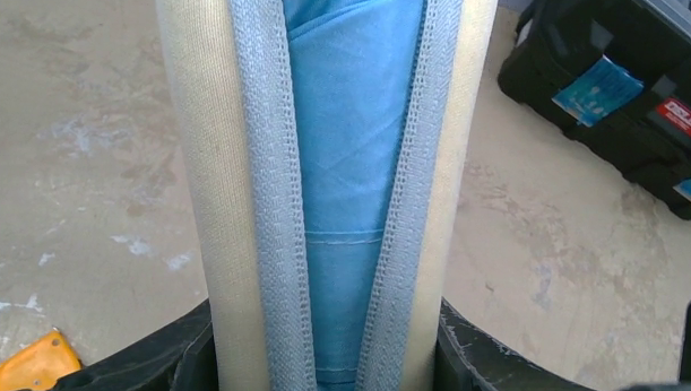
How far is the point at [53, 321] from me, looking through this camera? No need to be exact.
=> approx. 16 in
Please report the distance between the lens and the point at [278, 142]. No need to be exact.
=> approx. 3 in
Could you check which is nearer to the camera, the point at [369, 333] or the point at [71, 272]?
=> the point at [369, 333]
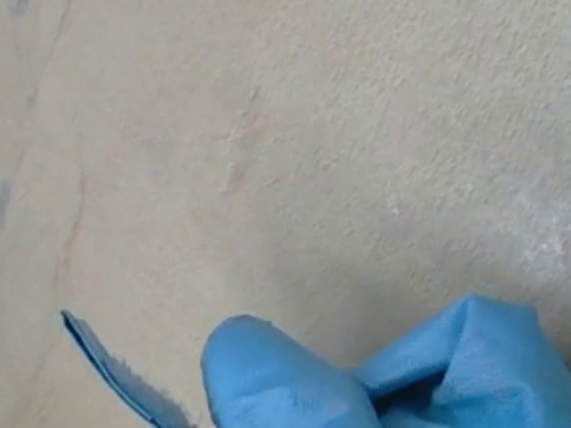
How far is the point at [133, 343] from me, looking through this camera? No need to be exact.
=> approx. 9 in
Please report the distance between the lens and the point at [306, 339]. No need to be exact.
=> approx. 7 in
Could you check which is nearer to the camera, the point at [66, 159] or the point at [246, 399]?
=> the point at [246, 399]
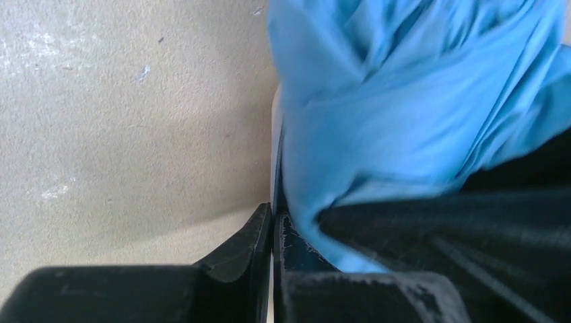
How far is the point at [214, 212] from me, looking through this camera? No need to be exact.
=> approx. 6 in
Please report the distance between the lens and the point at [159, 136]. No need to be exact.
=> approx. 5 in
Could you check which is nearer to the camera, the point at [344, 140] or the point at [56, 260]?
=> the point at [344, 140]
